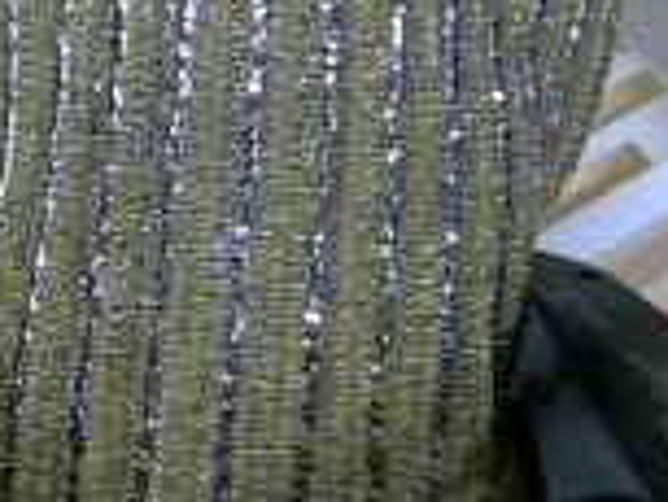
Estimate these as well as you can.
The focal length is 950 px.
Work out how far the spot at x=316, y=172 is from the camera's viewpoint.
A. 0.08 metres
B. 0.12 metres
A
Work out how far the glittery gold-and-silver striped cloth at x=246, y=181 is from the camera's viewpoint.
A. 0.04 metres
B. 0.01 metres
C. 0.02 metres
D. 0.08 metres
D
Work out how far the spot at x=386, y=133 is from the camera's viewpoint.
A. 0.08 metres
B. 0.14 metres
A
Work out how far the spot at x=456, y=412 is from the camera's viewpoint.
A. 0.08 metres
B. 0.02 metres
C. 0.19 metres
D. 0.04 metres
A
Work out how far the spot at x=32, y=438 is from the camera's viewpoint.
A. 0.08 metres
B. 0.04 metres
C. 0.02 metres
A
